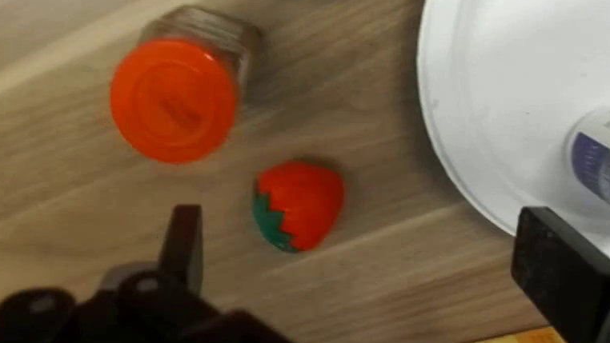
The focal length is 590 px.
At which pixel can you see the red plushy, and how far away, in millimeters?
[302, 205], 284 millimeters

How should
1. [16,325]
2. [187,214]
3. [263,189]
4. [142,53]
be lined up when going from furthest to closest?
[263,189] > [142,53] > [187,214] > [16,325]

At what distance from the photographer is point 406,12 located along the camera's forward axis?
292 mm

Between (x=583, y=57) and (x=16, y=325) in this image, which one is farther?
(x=583, y=57)

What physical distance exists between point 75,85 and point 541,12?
237 mm

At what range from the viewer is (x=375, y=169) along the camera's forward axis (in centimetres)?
32.2

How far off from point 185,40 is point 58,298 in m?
0.111

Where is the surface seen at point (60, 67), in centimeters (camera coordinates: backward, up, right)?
(-29.7, 5.5, -12.9)

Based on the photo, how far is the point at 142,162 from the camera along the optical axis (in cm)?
31.7

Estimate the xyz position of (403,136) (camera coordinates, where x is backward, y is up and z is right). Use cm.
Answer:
(-31.5, 1.9, 5.1)

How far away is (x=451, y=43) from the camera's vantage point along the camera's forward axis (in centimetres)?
28.7

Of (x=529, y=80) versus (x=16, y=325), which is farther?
(x=529, y=80)

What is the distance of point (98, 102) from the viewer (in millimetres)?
304

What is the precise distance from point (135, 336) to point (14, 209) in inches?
10.03

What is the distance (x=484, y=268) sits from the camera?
1.131 feet

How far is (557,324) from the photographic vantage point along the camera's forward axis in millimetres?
146

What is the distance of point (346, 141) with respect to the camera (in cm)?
31.5

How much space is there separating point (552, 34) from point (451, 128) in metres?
0.068
